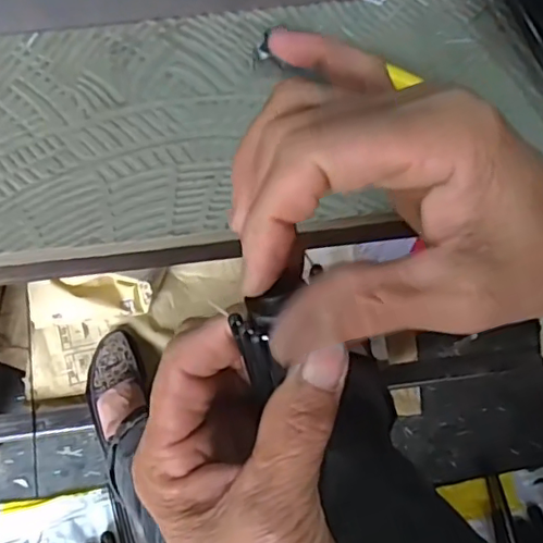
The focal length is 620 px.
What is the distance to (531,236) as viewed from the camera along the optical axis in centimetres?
16.2

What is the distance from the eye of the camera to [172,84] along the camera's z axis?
1.335 feet

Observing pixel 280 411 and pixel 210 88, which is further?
pixel 210 88

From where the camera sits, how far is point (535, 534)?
41.16 inches

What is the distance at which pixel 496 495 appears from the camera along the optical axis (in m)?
1.07

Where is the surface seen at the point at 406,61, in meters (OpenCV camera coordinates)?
(0.094, -0.147, 0.428)

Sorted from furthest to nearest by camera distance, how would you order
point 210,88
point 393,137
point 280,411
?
point 210,88, point 280,411, point 393,137

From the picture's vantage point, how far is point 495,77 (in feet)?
1.40

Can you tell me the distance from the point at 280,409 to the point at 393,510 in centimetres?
37.7

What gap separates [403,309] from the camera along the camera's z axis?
6.20 inches

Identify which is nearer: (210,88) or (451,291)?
(451,291)

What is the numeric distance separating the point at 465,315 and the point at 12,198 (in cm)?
29.6

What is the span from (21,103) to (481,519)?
3.245 feet

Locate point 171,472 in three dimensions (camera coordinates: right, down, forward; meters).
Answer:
(-0.031, 0.062, 0.190)

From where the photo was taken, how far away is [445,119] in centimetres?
15.3

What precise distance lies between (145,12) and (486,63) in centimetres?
24.4

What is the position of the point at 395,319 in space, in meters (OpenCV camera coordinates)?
(0.032, 0.012, 0.158)

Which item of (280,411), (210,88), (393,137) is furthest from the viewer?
(210,88)

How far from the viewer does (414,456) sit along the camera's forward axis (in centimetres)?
109.7

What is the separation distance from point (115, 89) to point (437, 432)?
35.98 inches

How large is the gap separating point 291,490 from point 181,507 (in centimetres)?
3.6

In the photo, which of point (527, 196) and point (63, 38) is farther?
point (63, 38)

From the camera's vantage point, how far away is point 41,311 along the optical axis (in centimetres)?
99.3
